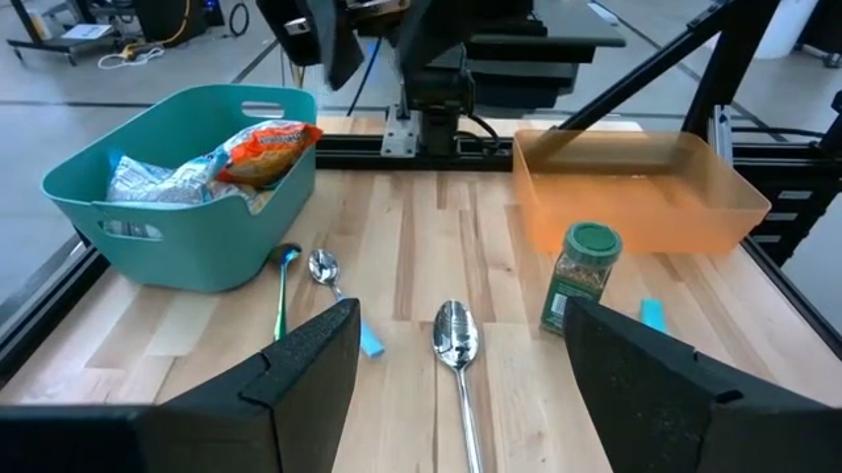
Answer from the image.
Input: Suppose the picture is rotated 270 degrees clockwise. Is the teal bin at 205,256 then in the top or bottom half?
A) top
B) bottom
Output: B
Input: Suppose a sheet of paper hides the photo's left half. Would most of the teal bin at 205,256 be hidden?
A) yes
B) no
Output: A
